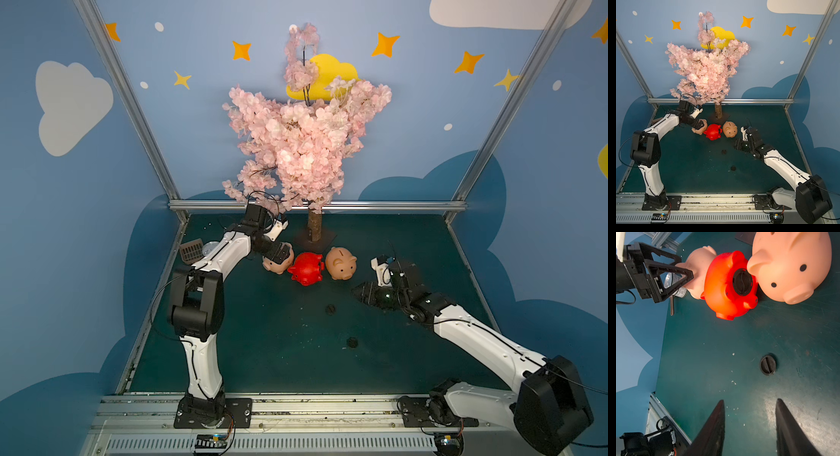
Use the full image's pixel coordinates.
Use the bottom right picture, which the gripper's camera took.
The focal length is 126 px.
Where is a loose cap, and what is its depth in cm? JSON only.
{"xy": [768, 365], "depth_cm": 24.2}
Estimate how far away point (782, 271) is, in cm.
15.0
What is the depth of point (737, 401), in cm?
27.9
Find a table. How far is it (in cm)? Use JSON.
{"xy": [839, 348], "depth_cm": 17.9}
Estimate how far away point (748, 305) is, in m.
0.250
